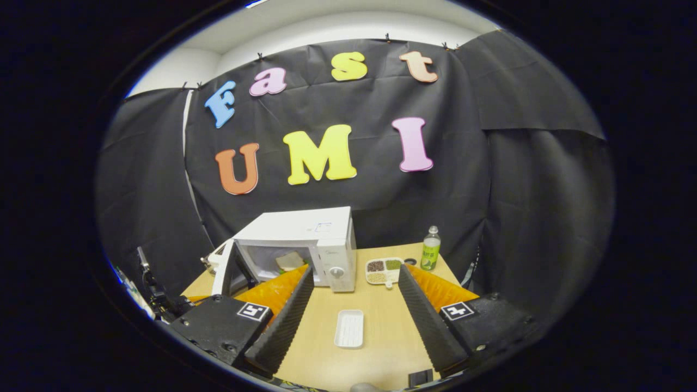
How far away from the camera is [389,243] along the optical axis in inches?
36.56

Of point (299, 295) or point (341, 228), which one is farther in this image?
point (341, 228)

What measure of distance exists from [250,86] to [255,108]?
209 millimetres

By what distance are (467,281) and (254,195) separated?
166.9cm

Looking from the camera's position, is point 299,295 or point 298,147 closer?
point 299,295

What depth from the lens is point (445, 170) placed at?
77.2 centimetres

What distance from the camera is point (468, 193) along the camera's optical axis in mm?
768

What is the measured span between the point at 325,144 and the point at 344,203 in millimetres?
359

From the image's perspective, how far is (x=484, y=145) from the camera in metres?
0.677

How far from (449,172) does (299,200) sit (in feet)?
2.630

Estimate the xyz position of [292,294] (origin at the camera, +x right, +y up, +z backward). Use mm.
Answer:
(-39, -71, -95)

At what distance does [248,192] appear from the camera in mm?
902

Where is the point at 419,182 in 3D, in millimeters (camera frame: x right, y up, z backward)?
(345, 99, -815)

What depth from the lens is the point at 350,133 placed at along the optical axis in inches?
32.19

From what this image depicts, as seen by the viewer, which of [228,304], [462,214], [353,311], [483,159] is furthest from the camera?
[462,214]

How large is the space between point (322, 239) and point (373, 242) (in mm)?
519

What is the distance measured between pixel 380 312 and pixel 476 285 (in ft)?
3.308

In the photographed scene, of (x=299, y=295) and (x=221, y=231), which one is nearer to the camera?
(x=299, y=295)

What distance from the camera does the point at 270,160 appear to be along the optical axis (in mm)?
853

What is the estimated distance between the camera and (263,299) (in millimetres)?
83

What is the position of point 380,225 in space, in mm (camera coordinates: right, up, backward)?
(162, -154, -905)

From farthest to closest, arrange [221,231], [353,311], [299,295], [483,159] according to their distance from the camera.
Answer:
[221,231] → [483,159] → [353,311] → [299,295]

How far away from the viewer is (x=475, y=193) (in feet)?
2.490
